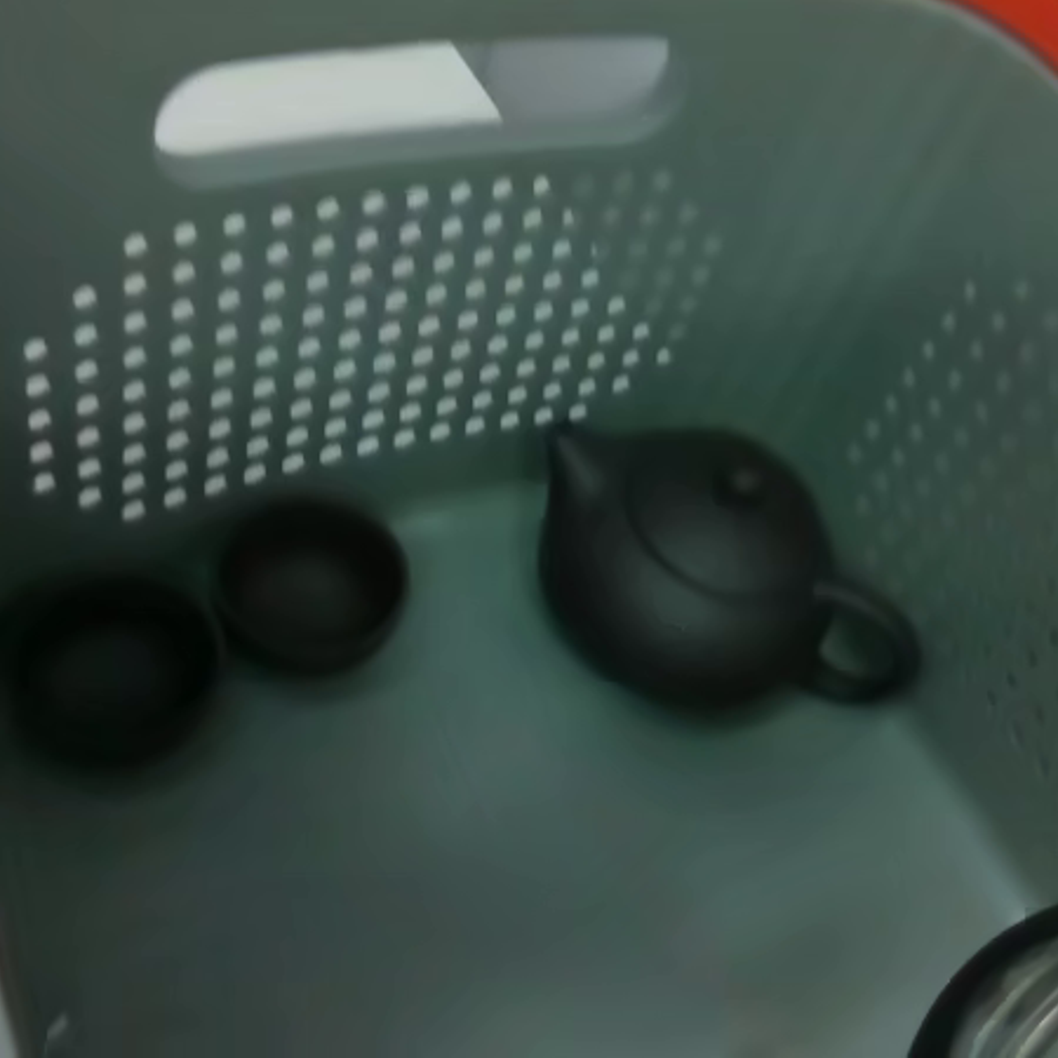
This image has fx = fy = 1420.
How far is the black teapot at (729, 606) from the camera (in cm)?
37.3
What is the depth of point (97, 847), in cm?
32.1
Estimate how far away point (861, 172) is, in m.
0.347
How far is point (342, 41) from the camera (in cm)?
27.5
